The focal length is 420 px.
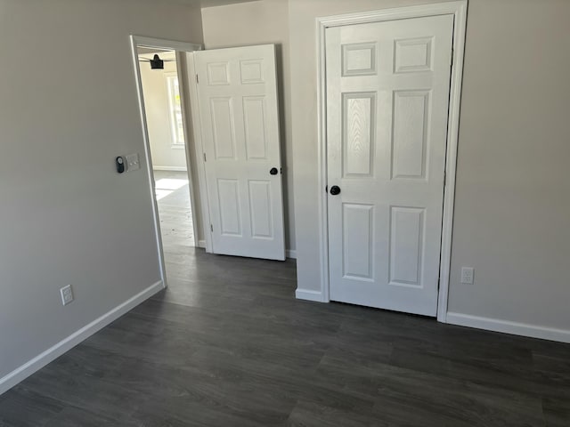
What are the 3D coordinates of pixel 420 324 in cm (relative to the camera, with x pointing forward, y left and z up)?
(296, -97, -79)

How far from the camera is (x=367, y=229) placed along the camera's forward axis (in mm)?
3037

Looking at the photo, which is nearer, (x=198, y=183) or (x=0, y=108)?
(x=0, y=108)

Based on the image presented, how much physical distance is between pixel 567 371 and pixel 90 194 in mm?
3209

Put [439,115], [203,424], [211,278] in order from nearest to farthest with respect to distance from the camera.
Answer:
[203,424]
[439,115]
[211,278]

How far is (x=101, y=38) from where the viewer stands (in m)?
2.90

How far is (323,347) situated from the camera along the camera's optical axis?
2.73m

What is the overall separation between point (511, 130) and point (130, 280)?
2.92 metres

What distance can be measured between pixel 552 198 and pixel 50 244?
313 centimetres

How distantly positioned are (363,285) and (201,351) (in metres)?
1.28

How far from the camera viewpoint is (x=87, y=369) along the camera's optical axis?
8.53 ft

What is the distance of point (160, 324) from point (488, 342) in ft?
7.51

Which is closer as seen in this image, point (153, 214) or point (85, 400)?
point (85, 400)

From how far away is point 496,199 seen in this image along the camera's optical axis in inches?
103

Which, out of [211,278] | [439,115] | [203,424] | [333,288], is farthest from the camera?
[211,278]

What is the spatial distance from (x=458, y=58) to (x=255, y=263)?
8.50ft

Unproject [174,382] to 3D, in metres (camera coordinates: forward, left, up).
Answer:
(2.44, 0.65, -1.00)

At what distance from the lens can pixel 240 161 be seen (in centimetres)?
407

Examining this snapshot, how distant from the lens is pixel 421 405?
2178 mm

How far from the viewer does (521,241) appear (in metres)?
2.63

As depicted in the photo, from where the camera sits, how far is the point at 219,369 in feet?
8.33

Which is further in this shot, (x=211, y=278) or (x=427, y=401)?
(x=211, y=278)

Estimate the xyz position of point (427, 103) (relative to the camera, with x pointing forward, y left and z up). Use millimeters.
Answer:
(2656, -909, 704)
